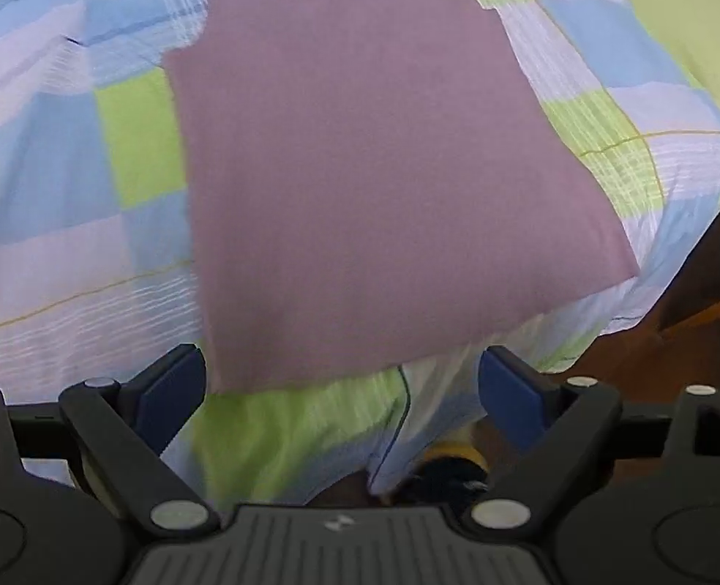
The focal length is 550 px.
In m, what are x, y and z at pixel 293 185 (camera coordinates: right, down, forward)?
(-0.055, -0.088, 0.445)

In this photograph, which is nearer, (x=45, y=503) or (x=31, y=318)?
(x=45, y=503)

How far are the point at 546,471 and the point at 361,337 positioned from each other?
33.5 centimetres

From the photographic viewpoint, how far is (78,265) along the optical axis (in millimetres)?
406

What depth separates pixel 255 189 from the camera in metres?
0.439

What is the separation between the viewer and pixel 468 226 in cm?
45.0

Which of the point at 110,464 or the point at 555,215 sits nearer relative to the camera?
the point at 110,464

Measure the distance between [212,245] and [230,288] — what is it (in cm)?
3.9

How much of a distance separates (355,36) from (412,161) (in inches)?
6.40

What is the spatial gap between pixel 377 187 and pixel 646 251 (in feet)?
0.902

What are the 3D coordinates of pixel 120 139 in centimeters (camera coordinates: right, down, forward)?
(-21.9, -13.6, 45.3)

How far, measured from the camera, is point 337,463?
41.3 cm

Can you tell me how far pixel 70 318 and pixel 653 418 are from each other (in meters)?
0.411

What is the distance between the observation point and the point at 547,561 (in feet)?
0.188

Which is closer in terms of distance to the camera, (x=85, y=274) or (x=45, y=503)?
(x=45, y=503)

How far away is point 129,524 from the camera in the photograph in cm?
6.5

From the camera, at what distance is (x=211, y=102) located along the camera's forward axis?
46.7cm

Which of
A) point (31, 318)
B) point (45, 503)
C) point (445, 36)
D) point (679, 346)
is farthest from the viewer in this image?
point (679, 346)

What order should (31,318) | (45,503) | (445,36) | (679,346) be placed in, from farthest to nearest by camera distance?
(679,346), (445,36), (31,318), (45,503)

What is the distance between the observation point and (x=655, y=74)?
56.3cm

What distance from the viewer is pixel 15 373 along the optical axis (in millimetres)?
370

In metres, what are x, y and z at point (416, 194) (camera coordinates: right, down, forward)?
(0.048, -0.082, 0.455)

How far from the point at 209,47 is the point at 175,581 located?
53.1 cm
